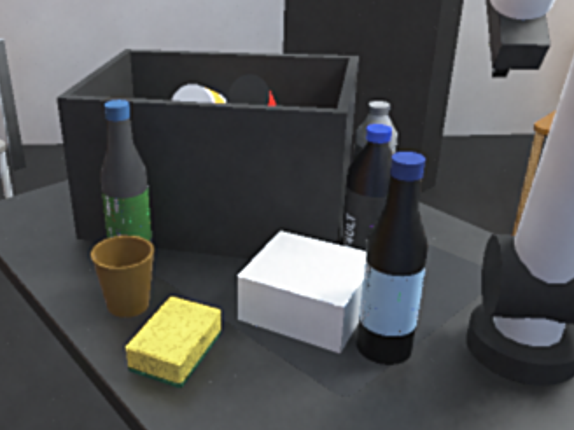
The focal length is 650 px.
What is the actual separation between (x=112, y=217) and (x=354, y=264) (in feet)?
1.018

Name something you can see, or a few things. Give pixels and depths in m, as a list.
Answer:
- sponge (174, 341): 0.688 m
- box (303, 291): 0.730 m
- cup (125, 282): 0.742 m
- bottle (123, 179): 0.794 m

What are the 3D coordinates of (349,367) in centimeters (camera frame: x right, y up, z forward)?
(6.5, -16.6, 72.0)

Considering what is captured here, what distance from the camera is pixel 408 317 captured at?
0.702 meters

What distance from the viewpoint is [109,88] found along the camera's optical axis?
97.3 centimetres

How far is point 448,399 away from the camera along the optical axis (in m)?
0.688

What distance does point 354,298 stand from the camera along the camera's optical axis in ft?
2.432

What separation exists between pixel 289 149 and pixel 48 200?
0.463m

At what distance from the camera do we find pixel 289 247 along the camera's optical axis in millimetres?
811

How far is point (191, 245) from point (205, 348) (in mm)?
222

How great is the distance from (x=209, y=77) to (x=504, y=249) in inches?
21.99

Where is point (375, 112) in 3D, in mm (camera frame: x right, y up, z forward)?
(131, 156, 1016)

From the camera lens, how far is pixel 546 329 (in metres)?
0.706

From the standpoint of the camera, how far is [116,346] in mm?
726

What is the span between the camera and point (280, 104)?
1.053m
